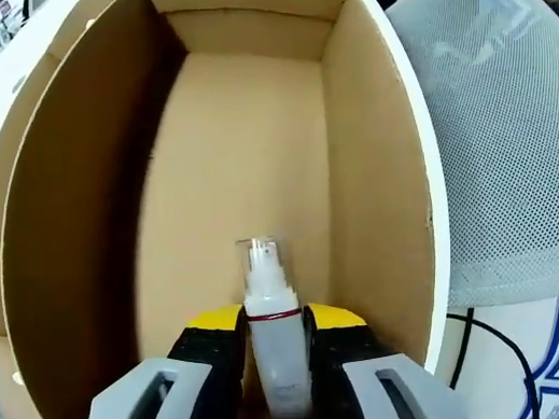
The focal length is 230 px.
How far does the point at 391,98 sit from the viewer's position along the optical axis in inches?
3.12

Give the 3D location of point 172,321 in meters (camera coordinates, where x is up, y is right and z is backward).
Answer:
(-0.072, -0.068, -0.121)

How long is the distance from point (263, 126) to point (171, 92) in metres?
0.084

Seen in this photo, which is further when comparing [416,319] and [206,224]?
[206,224]

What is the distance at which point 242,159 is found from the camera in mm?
150

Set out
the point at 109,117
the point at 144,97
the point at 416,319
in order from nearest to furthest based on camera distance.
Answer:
1. the point at 416,319
2. the point at 109,117
3. the point at 144,97

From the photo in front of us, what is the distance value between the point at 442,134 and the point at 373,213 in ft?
0.659

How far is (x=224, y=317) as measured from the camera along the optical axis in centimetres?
9.5

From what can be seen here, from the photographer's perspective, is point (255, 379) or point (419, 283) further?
point (255, 379)

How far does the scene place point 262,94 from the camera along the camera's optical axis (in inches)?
6.48

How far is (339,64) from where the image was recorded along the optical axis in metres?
0.132

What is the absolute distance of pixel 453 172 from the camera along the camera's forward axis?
0.619 feet

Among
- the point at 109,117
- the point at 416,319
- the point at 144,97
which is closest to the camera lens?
the point at 416,319

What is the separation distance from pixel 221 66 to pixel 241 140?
0.263 ft

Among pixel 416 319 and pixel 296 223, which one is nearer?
pixel 416 319

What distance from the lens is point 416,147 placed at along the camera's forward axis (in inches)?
2.64

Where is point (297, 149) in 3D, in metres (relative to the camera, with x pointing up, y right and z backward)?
(0.043, 0.013, -0.159)

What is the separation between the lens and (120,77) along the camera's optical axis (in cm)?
10.1

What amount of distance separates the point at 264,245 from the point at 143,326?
101 mm

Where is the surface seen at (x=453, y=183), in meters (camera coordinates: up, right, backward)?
(0.026, 0.184, -0.187)

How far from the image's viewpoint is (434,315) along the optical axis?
54mm

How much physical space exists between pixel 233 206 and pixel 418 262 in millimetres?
110

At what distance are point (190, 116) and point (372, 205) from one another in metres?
0.138
